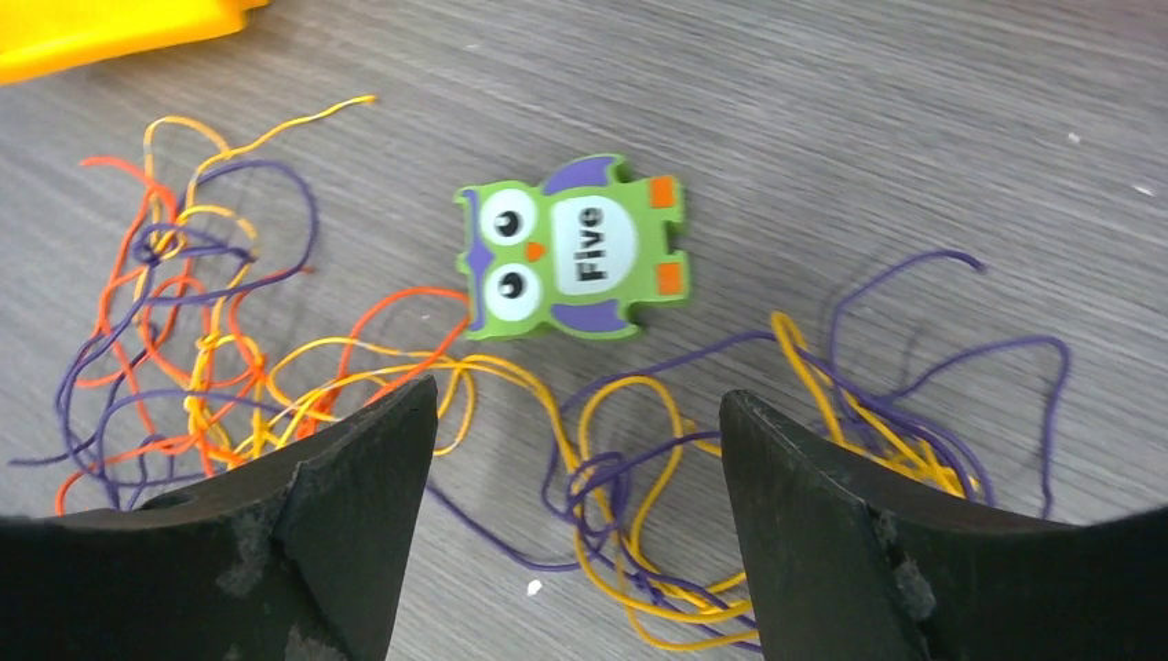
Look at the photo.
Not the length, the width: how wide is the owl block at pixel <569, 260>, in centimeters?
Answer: Something like 6.5 cm.
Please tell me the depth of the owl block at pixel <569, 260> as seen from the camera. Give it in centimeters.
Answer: About 17.5 cm from the camera.
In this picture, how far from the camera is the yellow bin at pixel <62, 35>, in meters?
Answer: Roughly 0.210 m.
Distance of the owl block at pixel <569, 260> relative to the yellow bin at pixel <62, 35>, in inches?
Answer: Straight line: 8.0 in.
